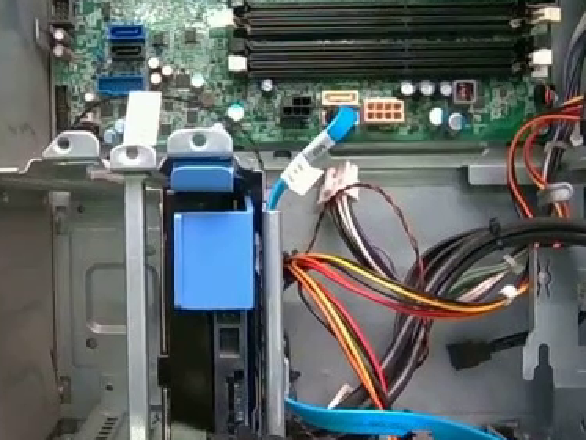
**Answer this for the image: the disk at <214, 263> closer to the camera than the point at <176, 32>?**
yes

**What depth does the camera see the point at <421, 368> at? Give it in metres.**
0.332 metres

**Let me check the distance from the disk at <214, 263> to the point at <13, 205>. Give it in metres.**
0.121 metres

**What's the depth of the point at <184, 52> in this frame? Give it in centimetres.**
29.9 centimetres

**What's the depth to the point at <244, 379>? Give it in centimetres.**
17.2 centimetres

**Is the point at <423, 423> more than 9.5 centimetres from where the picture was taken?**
yes

